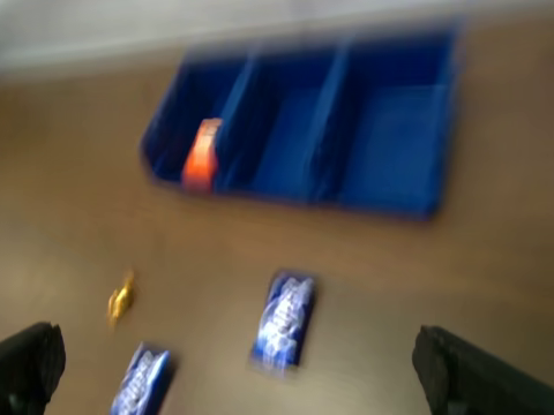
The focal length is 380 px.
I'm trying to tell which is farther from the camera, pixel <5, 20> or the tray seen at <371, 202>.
pixel <5, 20>
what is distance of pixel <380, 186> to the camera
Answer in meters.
about 0.367 m
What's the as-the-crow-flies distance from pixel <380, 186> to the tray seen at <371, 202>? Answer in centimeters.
about 4.1 cm
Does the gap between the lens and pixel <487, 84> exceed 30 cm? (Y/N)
Y
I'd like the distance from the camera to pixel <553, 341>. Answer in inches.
about 10.8 in
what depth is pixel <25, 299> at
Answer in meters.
about 0.446 m
